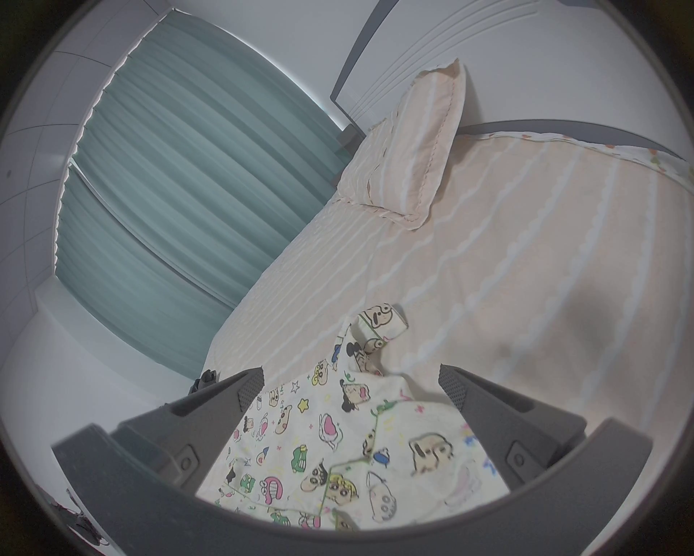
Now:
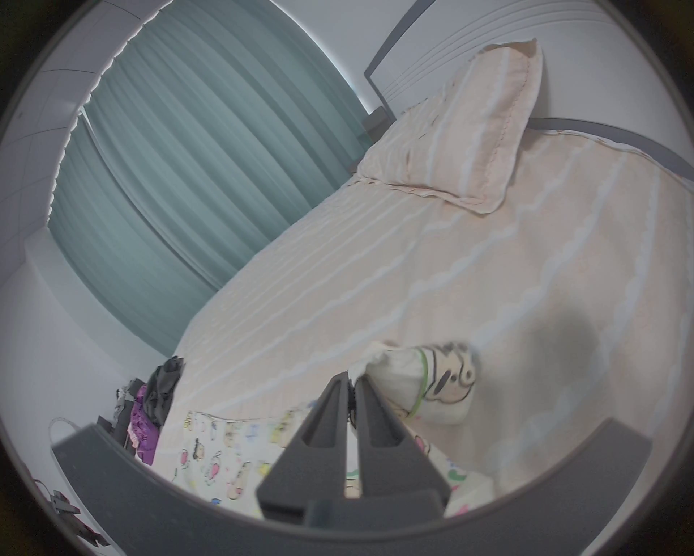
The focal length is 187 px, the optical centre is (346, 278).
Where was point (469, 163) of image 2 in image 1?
[405, 192]
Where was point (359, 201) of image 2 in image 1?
[341, 220]
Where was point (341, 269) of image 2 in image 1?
[331, 278]
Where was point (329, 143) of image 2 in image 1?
[311, 162]
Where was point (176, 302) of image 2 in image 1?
[195, 326]
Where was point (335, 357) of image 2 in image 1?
[332, 331]
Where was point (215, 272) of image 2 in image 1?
[228, 293]
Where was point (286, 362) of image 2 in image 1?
[304, 343]
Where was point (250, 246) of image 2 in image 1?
[256, 266]
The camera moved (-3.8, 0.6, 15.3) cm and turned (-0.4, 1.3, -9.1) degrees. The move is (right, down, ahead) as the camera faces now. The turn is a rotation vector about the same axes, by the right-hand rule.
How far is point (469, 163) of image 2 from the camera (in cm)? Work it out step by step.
Match in image 1: (405, 192)
Lens distortion: too large to triangulate
Depth ≈ 22.3 cm
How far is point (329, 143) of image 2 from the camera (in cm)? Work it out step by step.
Match in image 1: (311, 162)
Lens distortion: too large to triangulate
Depth ≈ 114.7 cm
